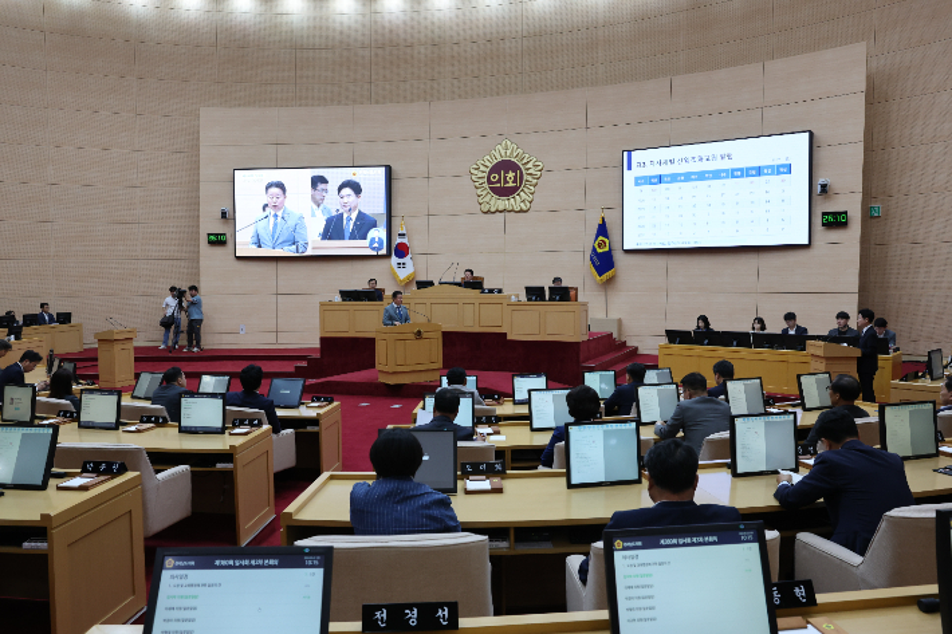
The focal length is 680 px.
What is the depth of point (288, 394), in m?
6.31
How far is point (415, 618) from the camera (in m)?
1.70
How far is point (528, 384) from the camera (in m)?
6.33
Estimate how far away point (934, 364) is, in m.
7.41
